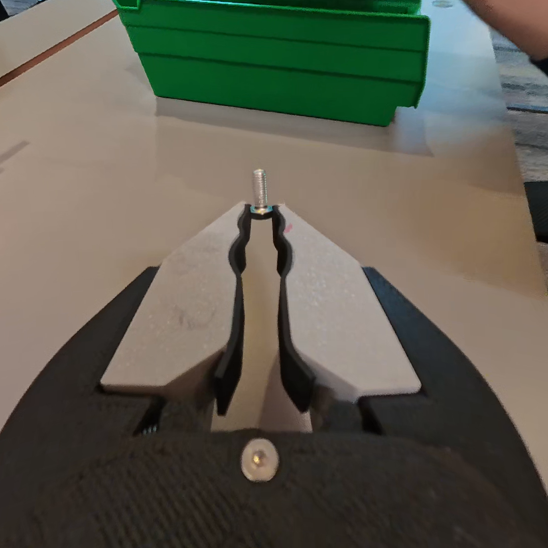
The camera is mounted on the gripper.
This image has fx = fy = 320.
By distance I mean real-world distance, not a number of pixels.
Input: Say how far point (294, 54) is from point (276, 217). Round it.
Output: about 9 inches
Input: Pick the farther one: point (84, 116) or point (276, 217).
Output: point (84, 116)
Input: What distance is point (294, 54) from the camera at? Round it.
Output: about 11 inches
